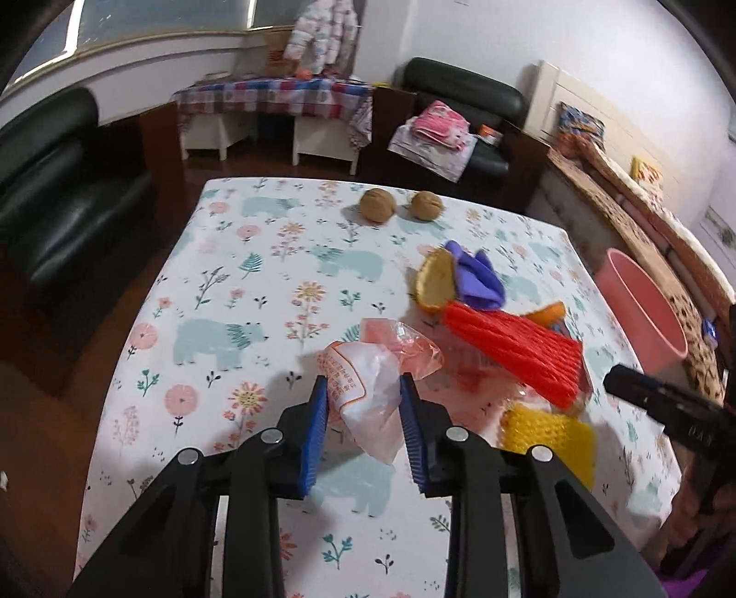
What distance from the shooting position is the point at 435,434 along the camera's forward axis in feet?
0.26

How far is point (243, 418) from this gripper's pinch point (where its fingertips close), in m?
0.07

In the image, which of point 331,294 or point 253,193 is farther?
point 253,193

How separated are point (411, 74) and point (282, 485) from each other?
78.80 inches

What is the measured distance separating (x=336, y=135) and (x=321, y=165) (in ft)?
0.78

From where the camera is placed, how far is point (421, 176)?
4.307 ft

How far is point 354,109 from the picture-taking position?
1.15 meters

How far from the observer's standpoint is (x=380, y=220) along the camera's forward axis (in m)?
0.28

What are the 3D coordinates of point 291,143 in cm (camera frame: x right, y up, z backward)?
(-53.3, 120.3, -171.7)

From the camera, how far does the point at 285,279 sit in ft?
0.70

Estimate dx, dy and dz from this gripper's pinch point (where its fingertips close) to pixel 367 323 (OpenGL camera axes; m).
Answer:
(0.001, 0.029, -0.017)

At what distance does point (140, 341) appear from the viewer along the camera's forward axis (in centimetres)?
14.8

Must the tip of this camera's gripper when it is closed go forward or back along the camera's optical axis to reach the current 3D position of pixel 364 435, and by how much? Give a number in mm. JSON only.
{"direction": "back", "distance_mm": 22}

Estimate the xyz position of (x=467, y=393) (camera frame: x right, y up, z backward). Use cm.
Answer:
(6.8, -5.5, -17.6)

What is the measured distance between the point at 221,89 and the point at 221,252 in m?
1.65

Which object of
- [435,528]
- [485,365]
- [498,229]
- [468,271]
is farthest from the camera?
[498,229]

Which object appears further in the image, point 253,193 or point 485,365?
point 253,193

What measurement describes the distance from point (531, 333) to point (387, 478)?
0.12 meters

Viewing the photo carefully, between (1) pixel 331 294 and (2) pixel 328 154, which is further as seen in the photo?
(2) pixel 328 154

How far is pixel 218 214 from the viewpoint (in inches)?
10.01

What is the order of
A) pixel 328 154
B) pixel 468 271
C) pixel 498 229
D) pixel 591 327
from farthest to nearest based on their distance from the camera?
pixel 328 154 → pixel 498 229 → pixel 591 327 → pixel 468 271

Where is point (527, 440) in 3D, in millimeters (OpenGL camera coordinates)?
(104, -82, -147)

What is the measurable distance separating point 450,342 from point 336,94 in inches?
56.55

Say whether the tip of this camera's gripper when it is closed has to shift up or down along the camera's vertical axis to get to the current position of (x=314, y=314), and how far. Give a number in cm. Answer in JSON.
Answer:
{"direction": "up", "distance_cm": 3.3}

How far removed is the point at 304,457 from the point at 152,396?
0.426ft

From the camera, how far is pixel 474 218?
328 millimetres

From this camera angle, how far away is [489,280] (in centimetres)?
19.3
